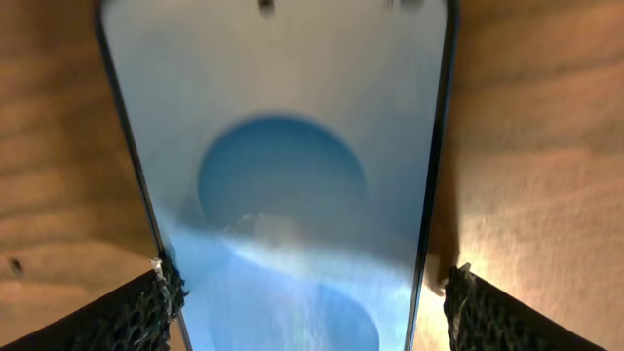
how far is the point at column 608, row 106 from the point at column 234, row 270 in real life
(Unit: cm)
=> 10.9
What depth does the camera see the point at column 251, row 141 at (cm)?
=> 8.3
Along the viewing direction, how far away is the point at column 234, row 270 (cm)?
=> 10.0
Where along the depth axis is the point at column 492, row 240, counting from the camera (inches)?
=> 3.6
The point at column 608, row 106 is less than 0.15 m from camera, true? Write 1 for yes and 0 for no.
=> 1
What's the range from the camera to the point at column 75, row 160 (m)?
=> 0.088
